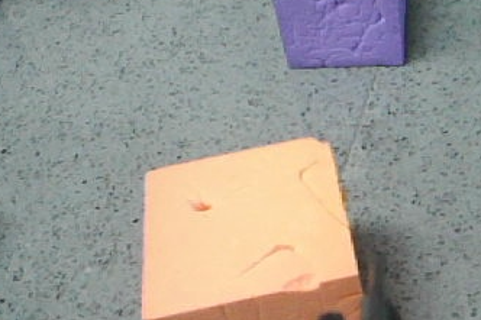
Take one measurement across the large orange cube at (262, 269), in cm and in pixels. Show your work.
True size: about 6.2 cm
Endpoints: (143, 295), (352, 250)
Size in pixels = sqrt((352 - 143)^2 + (295 - 250)^2) = 214 px
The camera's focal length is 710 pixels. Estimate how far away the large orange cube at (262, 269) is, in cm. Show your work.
Depth = focal length * true size / size in pixels = 710 * 6.2 / 214 = 20.6 cm
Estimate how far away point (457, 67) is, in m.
0.349
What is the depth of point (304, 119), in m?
0.336
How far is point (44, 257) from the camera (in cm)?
29.8
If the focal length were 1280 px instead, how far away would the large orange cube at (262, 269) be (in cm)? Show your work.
Depth = focal length * true size / size in pixels = 1280 * 6.2 / 214 = 37.1 cm
